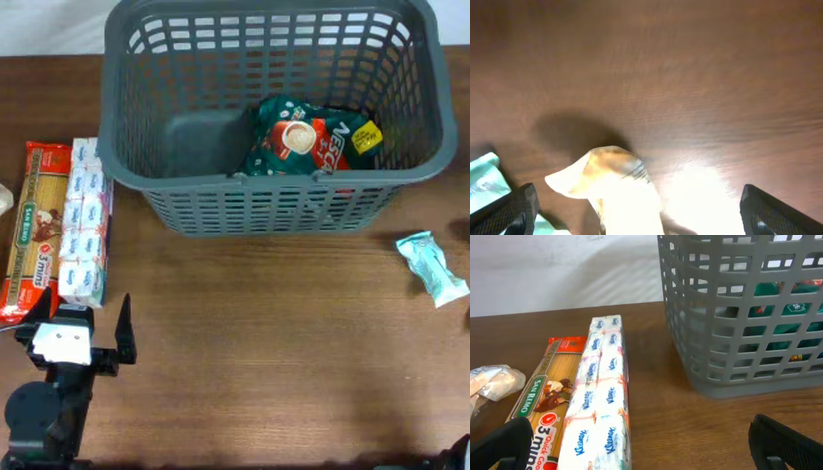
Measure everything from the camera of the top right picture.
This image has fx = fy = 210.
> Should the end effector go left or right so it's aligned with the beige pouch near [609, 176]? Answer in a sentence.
To line up with the beige pouch near [609, 176], the gripper must shift left.
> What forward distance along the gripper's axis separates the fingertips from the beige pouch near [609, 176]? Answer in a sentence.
The gripper's remaining advance to be level with the beige pouch near [609, 176] is 6.3 cm.
